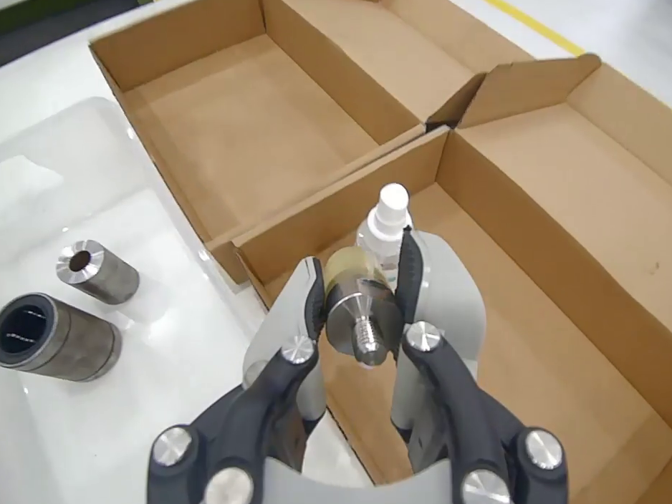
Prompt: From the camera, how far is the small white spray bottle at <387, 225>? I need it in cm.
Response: ~18.8 centimeters

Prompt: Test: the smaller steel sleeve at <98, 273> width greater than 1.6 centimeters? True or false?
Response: true

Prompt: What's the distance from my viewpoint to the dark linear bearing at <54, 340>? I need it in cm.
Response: ~21.3 centimeters

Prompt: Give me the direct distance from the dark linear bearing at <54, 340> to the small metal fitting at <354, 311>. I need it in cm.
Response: ~22.9 centimeters

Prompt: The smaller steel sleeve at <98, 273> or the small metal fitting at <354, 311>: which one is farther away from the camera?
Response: the smaller steel sleeve

